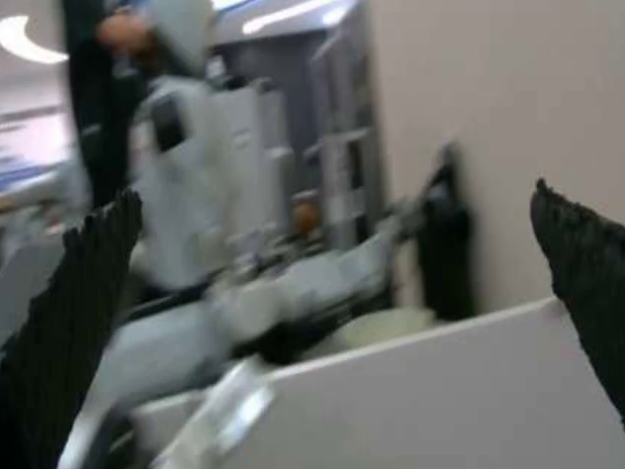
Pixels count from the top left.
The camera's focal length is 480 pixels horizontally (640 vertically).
Q: Tell me which of the surface at (302, 426) and the surface at (350, 225) is more distant from the lens.
A: The surface at (350, 225)
Q: Estimate depth: the surface at (222, 173).
A: Roughly 112.9 centimeters
Q: the surface at (535, 9) further from lens than the surface at (429, 213)
(yes/no)
A: No
